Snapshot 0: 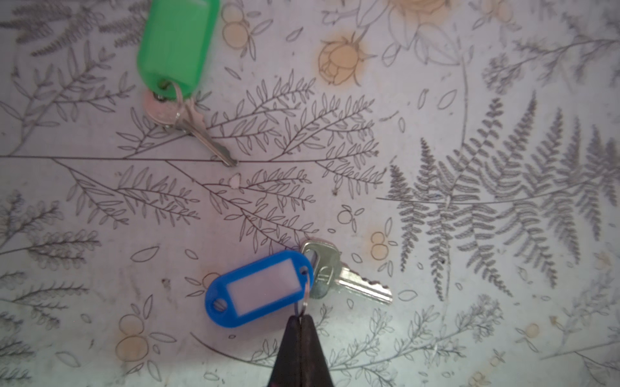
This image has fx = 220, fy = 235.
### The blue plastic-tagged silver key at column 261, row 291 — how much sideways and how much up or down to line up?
1.6 centimetres left; 1.2 centimetres up

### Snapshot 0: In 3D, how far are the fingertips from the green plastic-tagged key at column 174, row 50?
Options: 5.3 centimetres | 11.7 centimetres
11.7 centimetres

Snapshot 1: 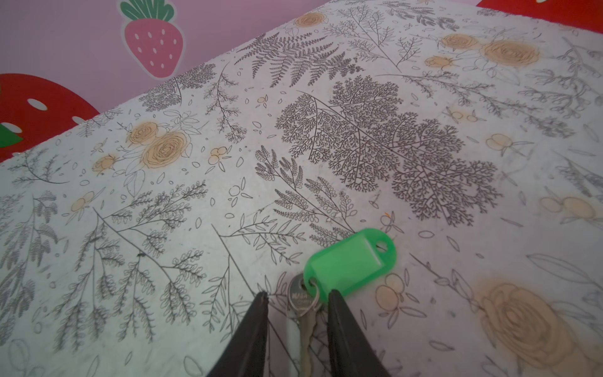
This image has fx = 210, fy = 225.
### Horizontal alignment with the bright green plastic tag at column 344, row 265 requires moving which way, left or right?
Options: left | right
right

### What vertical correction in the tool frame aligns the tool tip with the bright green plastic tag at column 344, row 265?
0.6 centimetres up

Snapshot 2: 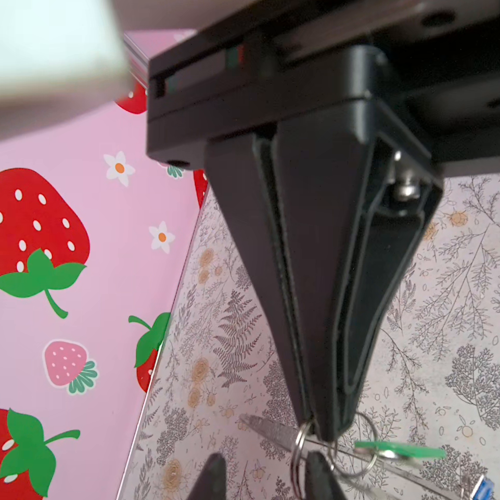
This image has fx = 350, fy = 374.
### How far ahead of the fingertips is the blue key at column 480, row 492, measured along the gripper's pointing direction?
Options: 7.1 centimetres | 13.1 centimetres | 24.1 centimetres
13.1 centimetres

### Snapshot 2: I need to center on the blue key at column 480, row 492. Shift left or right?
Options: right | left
right

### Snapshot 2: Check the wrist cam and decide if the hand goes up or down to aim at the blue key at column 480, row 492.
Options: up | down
down

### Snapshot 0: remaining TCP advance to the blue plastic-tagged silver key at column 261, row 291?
0.9 centimetres

